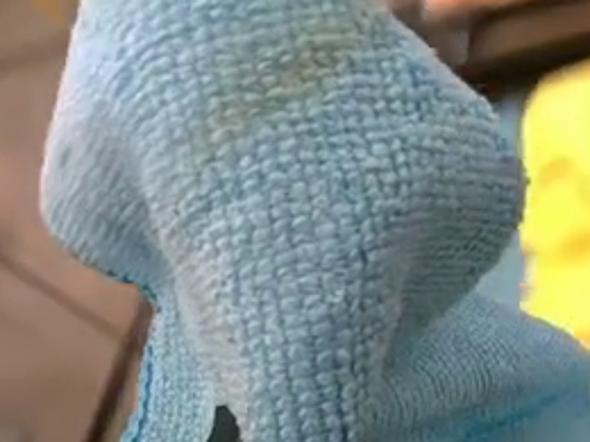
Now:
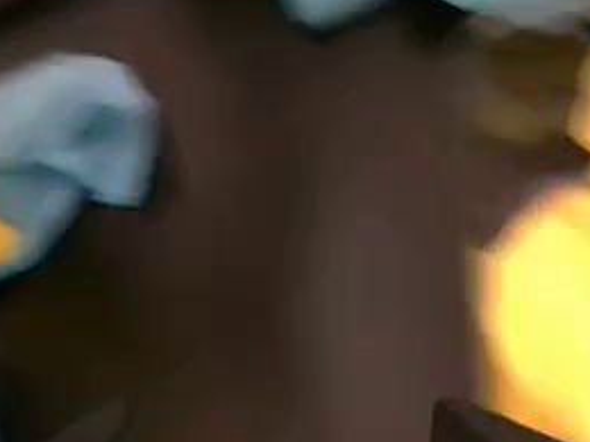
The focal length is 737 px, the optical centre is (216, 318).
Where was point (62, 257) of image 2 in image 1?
out of view
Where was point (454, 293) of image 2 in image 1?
out of view
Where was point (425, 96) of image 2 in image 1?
out of view
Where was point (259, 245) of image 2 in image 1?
out of view
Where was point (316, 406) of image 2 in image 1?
out of view
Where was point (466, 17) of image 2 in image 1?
out of view
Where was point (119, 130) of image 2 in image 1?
out of view
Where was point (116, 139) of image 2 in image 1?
out of view
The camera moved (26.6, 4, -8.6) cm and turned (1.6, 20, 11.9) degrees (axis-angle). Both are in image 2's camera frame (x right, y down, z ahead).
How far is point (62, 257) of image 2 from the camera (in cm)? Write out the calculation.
Match in image 1: out of view, so can't triangulate
Depth by eye ≈ 46.6 cm
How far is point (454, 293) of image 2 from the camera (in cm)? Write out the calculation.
Match in image 1: out of view, so can't triangulate
Depth by eye ≈ 35.0 cm
